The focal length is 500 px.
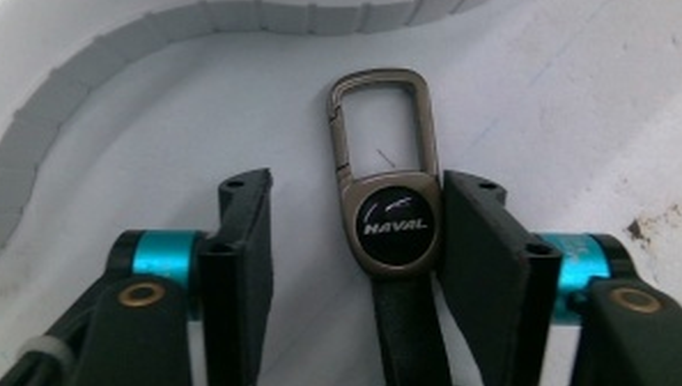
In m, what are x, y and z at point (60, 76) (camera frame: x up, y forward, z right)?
(0.022, 0.092, -0.054)

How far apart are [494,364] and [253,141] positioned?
0.063 m

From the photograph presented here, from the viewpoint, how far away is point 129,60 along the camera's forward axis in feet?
0.333

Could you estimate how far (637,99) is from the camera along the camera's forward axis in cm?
11.2

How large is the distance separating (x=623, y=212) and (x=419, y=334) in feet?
0.187

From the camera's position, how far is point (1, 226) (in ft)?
0.319

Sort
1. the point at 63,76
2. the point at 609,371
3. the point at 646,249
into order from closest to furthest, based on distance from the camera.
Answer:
1. the point at 609,371
2. the point at 63,76
3. the point at 646,249

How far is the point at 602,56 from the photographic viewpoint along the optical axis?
0.367 feet

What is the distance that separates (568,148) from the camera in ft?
0.364

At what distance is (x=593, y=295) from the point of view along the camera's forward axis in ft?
0.218

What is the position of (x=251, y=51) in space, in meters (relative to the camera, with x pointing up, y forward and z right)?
(0.030, 0.105, -0.019)

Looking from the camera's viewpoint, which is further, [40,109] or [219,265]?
[40,109]

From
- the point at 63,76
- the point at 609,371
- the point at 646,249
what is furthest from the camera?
the point at 646,249

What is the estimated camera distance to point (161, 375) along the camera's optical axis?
0.163ft

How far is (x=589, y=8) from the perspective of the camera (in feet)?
0.366

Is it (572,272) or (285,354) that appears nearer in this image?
(572,272)

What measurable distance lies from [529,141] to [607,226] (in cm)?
2.5

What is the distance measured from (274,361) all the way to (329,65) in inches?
2.54

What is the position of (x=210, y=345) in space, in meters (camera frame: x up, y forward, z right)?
(-0.021, 0.067, -0.018)

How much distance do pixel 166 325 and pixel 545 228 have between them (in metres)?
0.084

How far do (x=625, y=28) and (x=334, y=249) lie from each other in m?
0.080

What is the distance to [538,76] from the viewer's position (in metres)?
0.111
